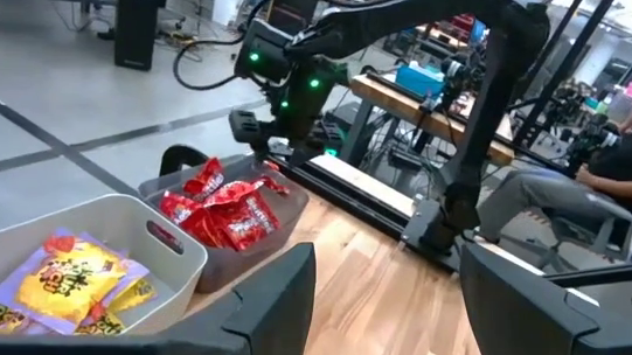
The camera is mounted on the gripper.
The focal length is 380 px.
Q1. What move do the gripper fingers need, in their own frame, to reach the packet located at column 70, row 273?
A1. The TCP reaches the packet located at column 70, row 273 after a tool-frame translation of 27 centimeters to the left, 13 centimeters down and 20 centimeters forward.

